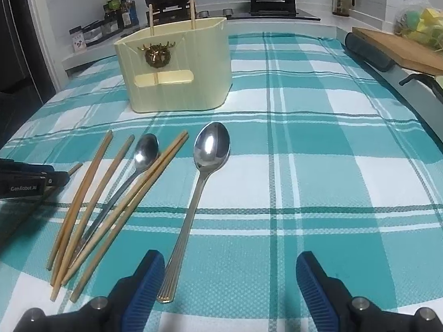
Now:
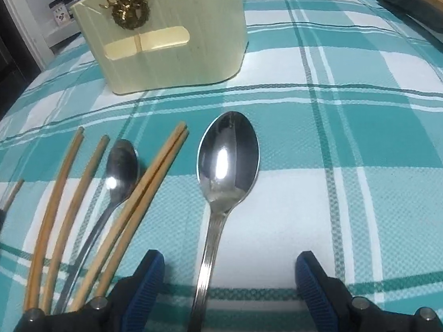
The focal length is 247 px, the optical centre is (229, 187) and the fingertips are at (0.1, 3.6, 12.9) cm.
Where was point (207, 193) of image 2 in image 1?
[198, 161]
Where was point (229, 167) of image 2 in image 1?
[213, 147]
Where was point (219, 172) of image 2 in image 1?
[207, 148]
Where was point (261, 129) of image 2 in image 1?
[233, 135]
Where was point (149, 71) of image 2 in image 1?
[162, 98]
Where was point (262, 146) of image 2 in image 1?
[232, 143]
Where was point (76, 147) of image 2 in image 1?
[107, 142]
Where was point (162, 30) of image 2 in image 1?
[176, 71]
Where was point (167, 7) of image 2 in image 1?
[181, 56]
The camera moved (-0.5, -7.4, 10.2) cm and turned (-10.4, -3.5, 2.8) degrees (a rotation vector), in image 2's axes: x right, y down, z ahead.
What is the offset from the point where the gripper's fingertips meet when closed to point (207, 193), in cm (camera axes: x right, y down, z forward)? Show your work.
In image 1: (198, 161)
Lens distortion: small
Without the rotation = (198, 161) rotated by (10.4, 3.5, -2.8) degrees = (210, 116)
Shift in y = 116 - 193 = -77 px
Pixels from centre = 116 - 187 = -71 px
Depth = (focal length * move down - pixels from centre * move ahead) / shift = (247 * (-7.4) - (-71) * 10.2) / (-77) = (-1827.8 - (-724.2)) / (-77) = -1103.6 / (-77) = 14.3 cm
Right of the camera = (x - centre x) * depth / focal length = (207 - 229) * 14.3 / 247 = -1.3 cm
Down from the camera = (y - centre y) * depth / focal length = (193 - 187) * 14.3 / 247 = 0.3 cm
From the fingertips = (right, down, depth) - fingertips = (-1.3, 0.3, 14.3) - (0.1, 3.6, 12.9) = (-1.4, -3.3, 1.4) cm
Would the fingertips close on that exact spot? no
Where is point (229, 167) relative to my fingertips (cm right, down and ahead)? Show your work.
In image 1: (213, 147)
Lens distortion: small
Without the rotation = (213, 147) rotated by (10.4, 3.5, -2.8) degrees = (225, 100)
Shift in y = 100 - 167 = -67 px
Pixels from centre = 100 - 187 = -87 px
Depth = (focal length * move down - pixels from centre * move ahead) / shift = (247 * (-7.4) - (-87) * 10.2) / (-67) = (-1827.8 - (-887.4)) / (-67) = -940.4 / (-67) = 14.0 cm
Right of the camera = (x - centre x) * depth / focal length = (229 - 229) * 14.0 / 247 = 0.0 cm
Down from the camera = (y - centre y) * depth / focal length = (167 - 187) * 14.0 / 247 = -1.1 cm
From the fingertips = (right, down, depth) - fingertips = (0.0, -1.1, 14.0) - (0.1, 3.6, 12.9) = (-0.1, -4.7, 1.1) cm
Would the fingertips close on that exact spot? no
